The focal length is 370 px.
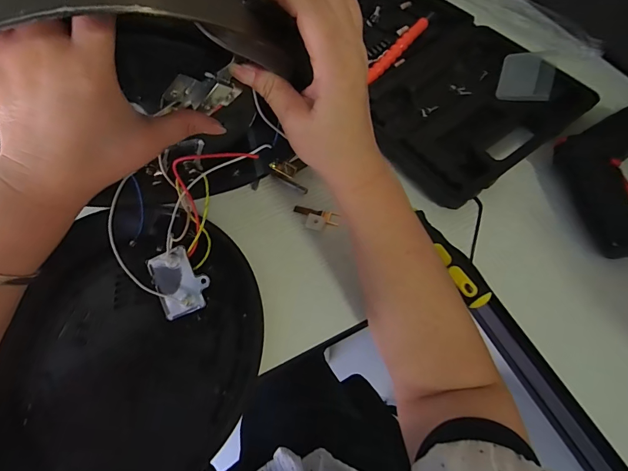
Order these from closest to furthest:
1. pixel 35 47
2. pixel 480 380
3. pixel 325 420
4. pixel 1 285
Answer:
pixel 35 47, pixel 1 285, pixel 480 380, pixel 325 420

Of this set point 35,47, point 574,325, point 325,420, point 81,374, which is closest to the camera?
point 35,47

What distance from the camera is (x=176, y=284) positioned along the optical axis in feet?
1.127

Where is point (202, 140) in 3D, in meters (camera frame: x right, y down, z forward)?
(-0.108, -0.092, 0.355)

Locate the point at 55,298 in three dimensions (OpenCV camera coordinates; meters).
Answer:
(-0.256, 0.062, 0.360)

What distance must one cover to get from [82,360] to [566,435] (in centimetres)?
50.1

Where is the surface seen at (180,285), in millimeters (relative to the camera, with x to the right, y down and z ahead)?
(-125, 47, 343)

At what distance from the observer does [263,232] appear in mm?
388

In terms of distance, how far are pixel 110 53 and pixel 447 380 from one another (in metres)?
0.305

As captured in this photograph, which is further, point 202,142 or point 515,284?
point 515,284

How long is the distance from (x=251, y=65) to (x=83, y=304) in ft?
0.935

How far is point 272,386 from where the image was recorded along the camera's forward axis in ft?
1.881

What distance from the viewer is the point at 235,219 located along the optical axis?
39.6 centimetres

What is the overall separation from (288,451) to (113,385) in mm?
248

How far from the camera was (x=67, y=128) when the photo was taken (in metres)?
0.201

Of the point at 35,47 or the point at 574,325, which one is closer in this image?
the point at 35,47

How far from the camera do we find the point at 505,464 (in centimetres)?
22.0

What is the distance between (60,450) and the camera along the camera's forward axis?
1.017 ft

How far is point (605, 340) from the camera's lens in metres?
0.376

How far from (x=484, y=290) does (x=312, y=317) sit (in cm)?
15.6

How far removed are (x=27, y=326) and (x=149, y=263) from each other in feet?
0.435

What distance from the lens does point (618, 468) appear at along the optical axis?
0.290 m

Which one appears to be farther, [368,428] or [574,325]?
[368,428]
